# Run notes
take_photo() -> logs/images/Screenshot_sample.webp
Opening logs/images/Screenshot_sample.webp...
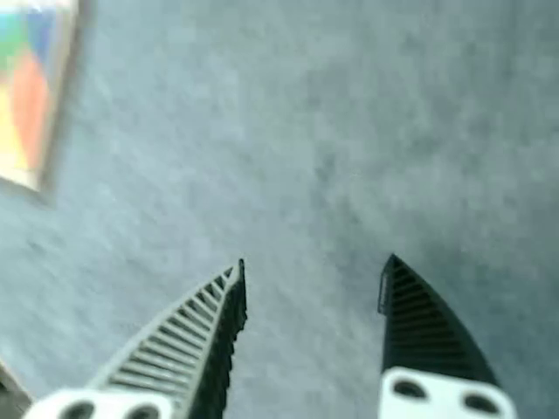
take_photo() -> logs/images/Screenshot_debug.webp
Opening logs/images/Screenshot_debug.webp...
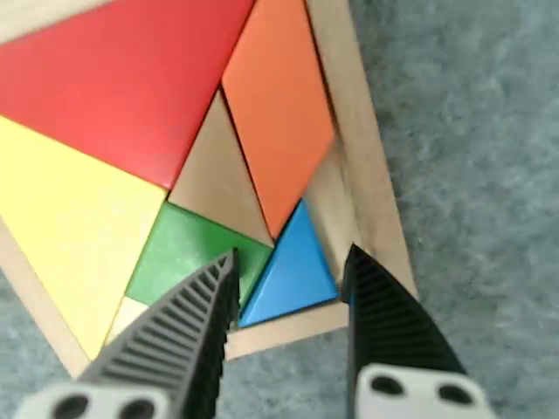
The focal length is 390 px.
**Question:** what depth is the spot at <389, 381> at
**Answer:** 2.9 in

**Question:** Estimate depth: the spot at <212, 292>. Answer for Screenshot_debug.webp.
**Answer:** 4.1 in

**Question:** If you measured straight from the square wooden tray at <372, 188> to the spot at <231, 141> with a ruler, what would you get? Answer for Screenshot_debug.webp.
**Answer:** 1.7 in

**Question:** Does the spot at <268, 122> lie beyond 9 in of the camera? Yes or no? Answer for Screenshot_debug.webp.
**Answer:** no

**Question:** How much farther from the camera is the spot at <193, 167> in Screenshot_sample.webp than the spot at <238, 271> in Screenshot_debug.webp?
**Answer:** 2.5 in

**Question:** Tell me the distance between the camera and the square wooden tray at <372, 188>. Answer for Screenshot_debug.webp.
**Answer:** 4.7 in

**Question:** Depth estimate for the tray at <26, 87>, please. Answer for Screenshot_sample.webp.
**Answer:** 9.6 in

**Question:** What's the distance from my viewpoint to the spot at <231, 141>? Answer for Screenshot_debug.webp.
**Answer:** 4.5 in

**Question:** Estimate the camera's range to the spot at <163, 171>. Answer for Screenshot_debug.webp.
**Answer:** 4.7 in

